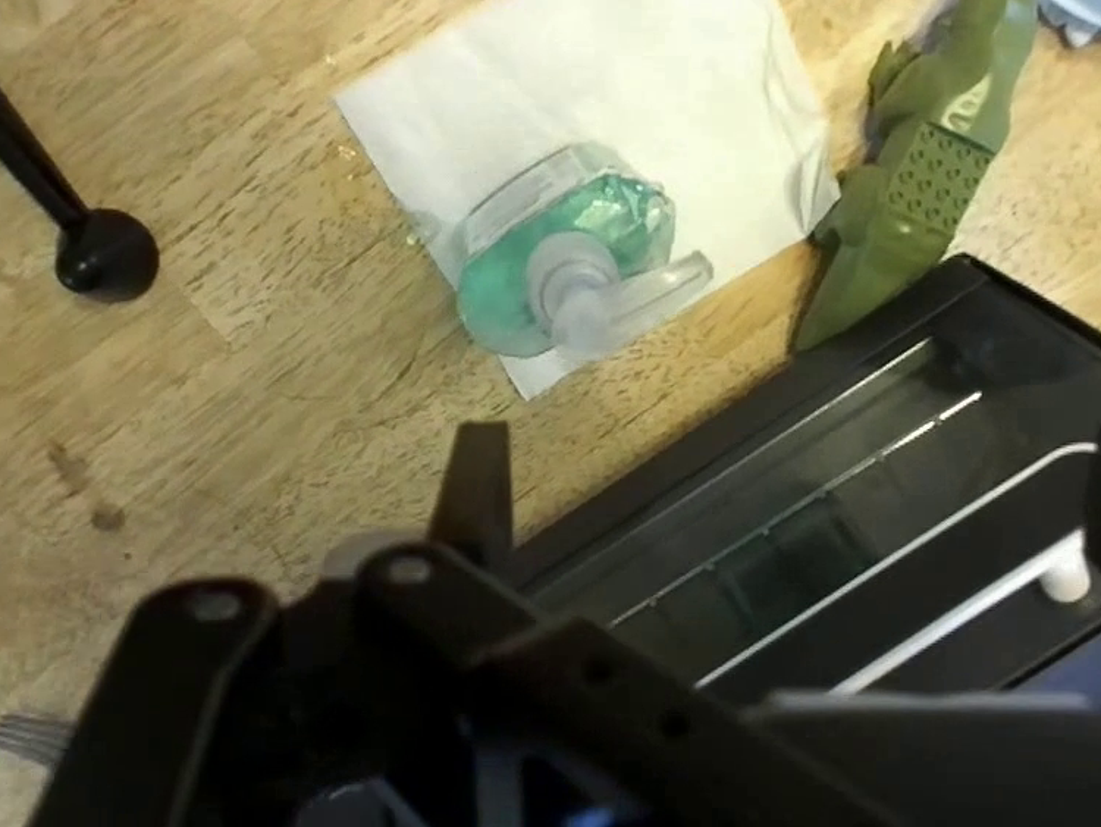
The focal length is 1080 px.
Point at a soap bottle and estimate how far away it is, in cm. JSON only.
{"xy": [571, 284], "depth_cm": 29.1}
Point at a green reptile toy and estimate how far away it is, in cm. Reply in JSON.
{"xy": [943, 88], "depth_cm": 39.0}
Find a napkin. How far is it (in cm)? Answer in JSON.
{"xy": [630, 56], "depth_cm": 41.6}
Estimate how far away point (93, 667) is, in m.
0.466
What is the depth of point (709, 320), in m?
0.451
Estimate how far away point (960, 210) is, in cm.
40.2
